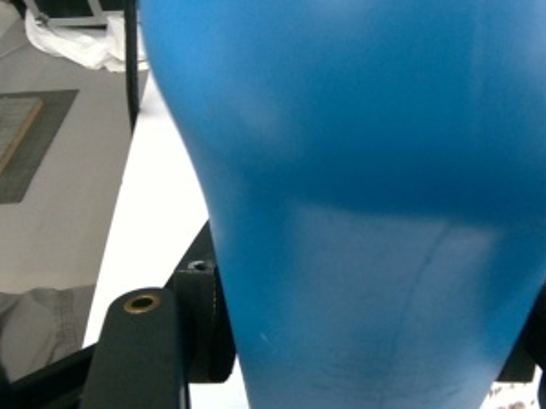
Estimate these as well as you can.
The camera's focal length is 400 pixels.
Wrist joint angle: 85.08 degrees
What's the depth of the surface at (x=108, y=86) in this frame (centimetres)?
About 165.2 centimeters.
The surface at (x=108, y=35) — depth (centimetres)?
Approximately 173.3 centimeters.
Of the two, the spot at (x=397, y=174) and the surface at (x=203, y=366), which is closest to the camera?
The spot at (x=397, y=174), I think.
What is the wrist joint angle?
The wrist joint angle is 85.08 degrees.
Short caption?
Glossy blue object close to a black gripper
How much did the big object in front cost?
Can't tell from a photo.
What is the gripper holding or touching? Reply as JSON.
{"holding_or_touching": "smooth, curved blue object"}
